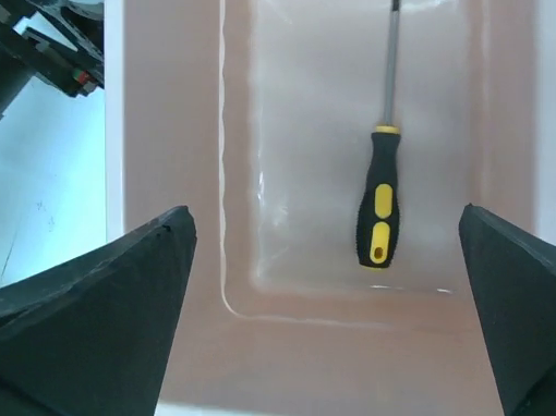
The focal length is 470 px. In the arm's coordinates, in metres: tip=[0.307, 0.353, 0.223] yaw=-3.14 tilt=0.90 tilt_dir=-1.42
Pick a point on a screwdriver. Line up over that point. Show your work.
Screwdriver: at (378, 209)
Going straight down, the gripper lands at: (382, 184)
Offset right in the picture ≈ -0.002 m
Offset up in the picture ≈ -0.018 m
Picture right, in the arm's axes = (cos(yaw), sin(yaw)) = (cos(-3.14), sin(-3.14)) = (-1.000, -0.002)
Picture up, in the arm's axes = (-sin(yaw), cos(yaw)) = (0.002, -1.000)
Move = offset right × picture right + offset up × picture up = -0.002 × (-1.000, -0.002) + (-0.018) × (0.002, -1.000) = (0.002, 0.018) m
Target = tip + move = (0.307, 0.353) + (0.002, 0.018) = (0.309, 0.371) m
Length of the move = √(0.002² + 0.018²) = 0.018 m
Lined up already (within 0.02 m)? 0.018 < 0.02, so yes
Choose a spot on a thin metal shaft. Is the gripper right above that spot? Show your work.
Thin metal shaft: at (395, 1)
Going straight down, the gripper lands at: (382, 184)
Offset right in the picture ≈ 0.009 m
Offset up in the picture ≈ 0.132 m
Picture right, in the arm's axes = (cos(yaw), sin(yaw)) = (cos(-3.14), sin(-3.14)) = (-1.000, -0.002)
Picture up, in the arm's axes = (-sin(yaw), cos(yaw)) = (0.002, -1.000)
Move = offset right × picture right + offset up × picture up = 0.009 × (-1.000, -0.002) + 0.132 × (0.002, -1.000) = (-0.009, -0.132) m
Target = tip + move = (0.307, 0.353) + (-0.009, -0.132) = (0.298, 0.221) m
Length of the move = √((-0.009)² + (-0.132)²) = 0.132 m
Lined up (within 0.02 m)? 0.132 ≥ 0.02, so no
